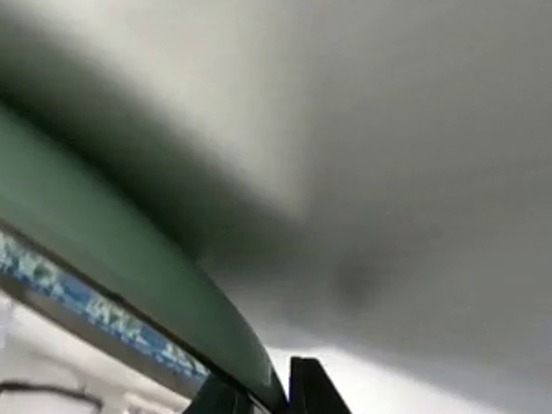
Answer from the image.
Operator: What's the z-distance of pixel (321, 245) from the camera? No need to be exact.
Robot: 11 cm
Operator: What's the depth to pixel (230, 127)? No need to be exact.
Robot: 9 cm
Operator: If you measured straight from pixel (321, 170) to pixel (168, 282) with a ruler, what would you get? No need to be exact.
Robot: 3 cm
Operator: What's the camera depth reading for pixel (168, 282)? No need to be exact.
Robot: 10 cm
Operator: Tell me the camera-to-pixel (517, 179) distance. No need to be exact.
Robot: 7 cm
